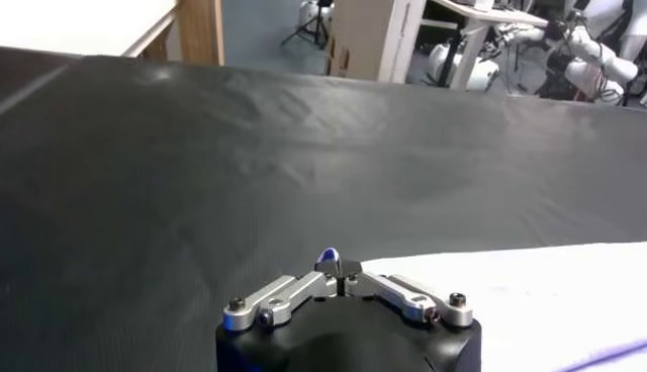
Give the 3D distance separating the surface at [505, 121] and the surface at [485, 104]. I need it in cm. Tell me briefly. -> 5 cm
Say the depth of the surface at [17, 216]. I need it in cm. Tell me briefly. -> It's roughly 25 cm from the lens.
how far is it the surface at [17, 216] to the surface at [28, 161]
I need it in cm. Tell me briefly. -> Best guess: 8 cm.
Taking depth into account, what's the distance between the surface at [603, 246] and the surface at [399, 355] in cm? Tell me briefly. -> Somewhere around 31 cm.
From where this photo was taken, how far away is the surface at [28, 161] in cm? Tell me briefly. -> I'd say 30 cm.
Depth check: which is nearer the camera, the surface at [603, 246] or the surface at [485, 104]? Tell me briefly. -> The surface at [603, 246] is in front.
